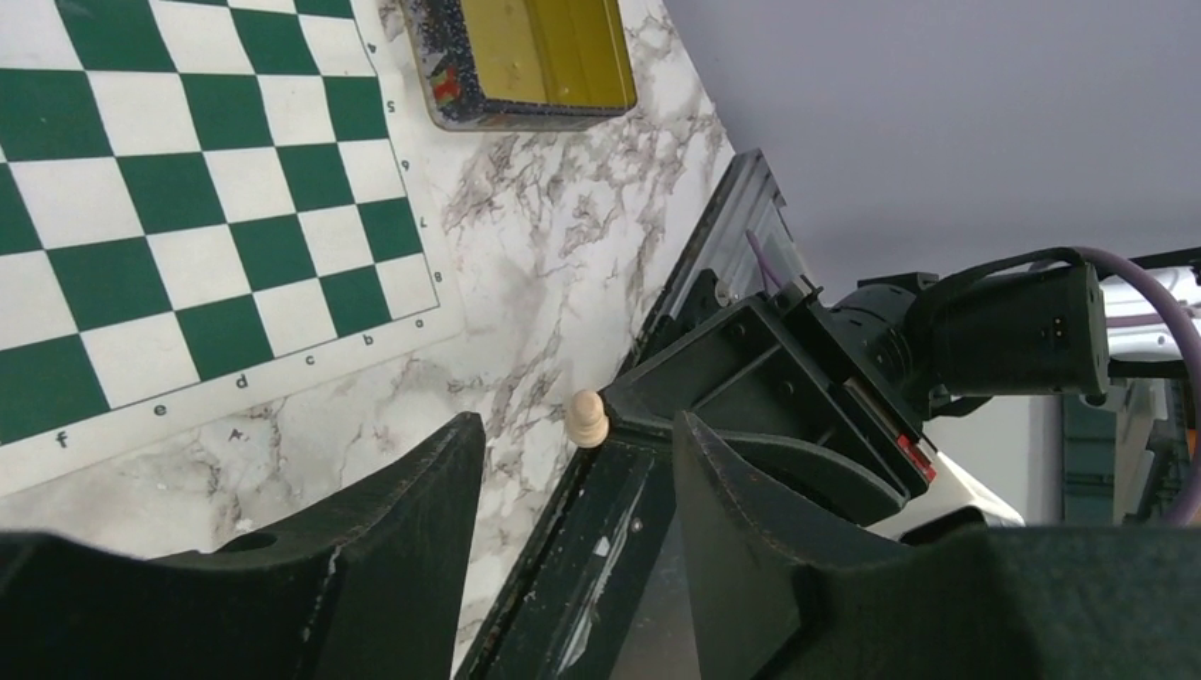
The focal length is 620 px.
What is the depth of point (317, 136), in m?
0.354
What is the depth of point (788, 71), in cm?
69.0
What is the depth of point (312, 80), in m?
0.353
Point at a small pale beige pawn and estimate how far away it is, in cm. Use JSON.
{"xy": [585, 424], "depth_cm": 20.6}
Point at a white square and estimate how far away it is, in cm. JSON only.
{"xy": [197, 261], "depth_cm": 30.3}
